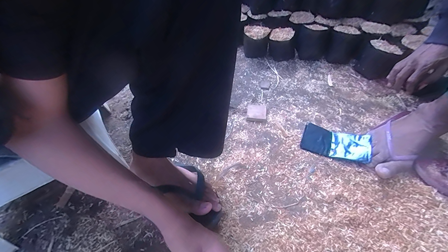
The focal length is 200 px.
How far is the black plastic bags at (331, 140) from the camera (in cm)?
51.2
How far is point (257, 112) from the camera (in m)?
0.602
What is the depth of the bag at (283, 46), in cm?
76.9
